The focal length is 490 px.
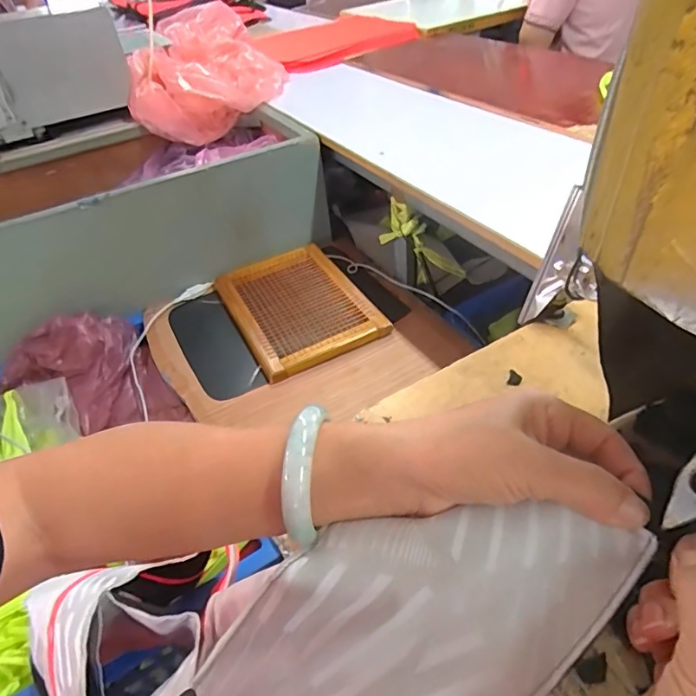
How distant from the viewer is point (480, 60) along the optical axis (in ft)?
5.34

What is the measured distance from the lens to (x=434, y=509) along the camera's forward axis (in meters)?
0.25

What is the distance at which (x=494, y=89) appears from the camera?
1.72 metres

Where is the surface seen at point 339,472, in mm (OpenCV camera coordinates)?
(-4, 63, 251)

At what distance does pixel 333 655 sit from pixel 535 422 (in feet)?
0.52

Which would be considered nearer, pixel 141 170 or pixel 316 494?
pixel 316 494

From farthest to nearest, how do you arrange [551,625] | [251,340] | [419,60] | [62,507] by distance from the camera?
1. [419,60]
2. [251,340]
3. [62,507]
4. [551,625]

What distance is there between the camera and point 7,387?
0.90 meters

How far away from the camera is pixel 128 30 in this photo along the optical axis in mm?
1571

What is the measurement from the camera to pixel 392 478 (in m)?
0.24

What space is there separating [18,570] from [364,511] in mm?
183

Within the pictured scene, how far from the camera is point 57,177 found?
1.08 meters

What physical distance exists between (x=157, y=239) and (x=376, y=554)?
83.6 cm

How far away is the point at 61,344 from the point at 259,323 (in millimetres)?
349

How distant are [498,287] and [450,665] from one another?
2.786 feet

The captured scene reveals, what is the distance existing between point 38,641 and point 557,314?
579 millimetres

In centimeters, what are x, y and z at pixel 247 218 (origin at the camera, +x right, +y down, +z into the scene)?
(-20.2, -25.9, 98.9)

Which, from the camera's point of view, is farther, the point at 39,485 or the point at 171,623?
the point at 171,623

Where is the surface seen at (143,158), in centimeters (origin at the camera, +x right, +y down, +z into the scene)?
(-47.1, -43.5, 113.7)

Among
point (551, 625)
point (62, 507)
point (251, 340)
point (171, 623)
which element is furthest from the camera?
point (251, 340)

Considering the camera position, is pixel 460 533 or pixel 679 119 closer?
pixel 679 119

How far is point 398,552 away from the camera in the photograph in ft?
0.79

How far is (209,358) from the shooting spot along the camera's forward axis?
3.281 feet
